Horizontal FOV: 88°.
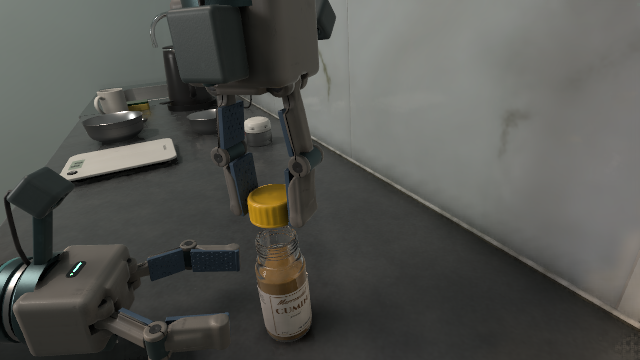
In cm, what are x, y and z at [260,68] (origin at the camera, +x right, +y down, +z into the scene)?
(-3.2, -6.0, 17.8)

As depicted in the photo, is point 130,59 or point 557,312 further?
point 130,59

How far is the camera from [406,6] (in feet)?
1.410

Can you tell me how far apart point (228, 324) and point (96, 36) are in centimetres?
218.8

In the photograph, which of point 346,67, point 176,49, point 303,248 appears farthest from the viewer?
point 346,67

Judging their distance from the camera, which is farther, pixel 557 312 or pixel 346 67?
pixel 346 67

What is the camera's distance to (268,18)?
0.165 meters

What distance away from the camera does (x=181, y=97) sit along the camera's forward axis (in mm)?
1189

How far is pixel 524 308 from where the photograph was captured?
1.015 feet

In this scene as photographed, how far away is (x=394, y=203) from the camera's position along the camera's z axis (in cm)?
50.2

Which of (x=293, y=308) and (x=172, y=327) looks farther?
(x=293, y=308)

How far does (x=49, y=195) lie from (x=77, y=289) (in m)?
0.070

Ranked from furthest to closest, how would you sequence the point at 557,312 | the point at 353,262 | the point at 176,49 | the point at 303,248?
the point at 303,248 → the point at 353,262 → the point at 557,312 → the point at 176,49

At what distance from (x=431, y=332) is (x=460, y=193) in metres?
0.196

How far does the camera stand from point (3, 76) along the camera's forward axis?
68.09 inches

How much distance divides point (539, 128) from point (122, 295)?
39.8 centimetres

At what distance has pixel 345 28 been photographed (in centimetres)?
56.9

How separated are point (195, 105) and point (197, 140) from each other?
39.1 cm

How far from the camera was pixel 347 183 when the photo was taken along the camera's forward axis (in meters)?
0.575

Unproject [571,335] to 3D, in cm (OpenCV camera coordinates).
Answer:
(21.4, 13.2, 28.1)

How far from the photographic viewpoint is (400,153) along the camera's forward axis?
0.517 metres

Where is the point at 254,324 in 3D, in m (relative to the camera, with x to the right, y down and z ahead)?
(-0.062, 0.137, 0.314)

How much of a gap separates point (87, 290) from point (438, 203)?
409 millimetres
